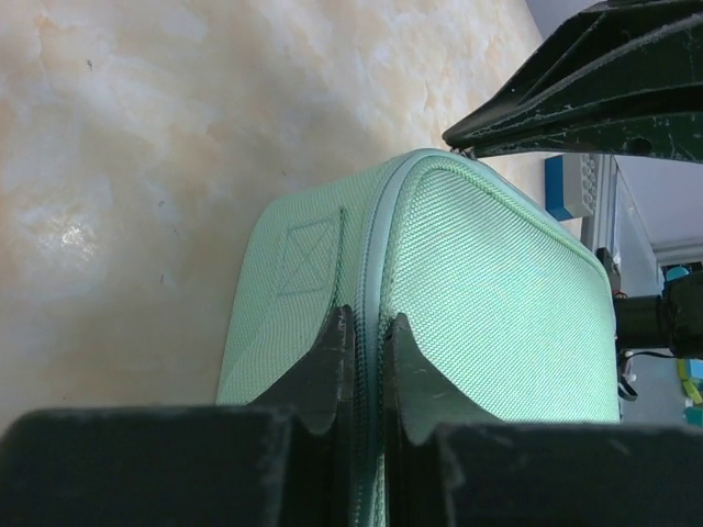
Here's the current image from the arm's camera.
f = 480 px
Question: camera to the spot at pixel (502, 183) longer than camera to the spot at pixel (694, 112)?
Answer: Yes

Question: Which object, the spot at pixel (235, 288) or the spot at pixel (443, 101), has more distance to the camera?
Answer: The spot at pixel (443, 101)

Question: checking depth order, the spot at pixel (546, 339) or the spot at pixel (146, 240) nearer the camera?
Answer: The spot at pixel (146, 240)

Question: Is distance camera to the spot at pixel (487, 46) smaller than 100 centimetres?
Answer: Yes

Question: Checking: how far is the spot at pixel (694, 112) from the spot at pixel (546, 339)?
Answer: 10.6 centimetres

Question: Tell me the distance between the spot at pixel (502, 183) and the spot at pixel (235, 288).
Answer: 12.2 centimetres

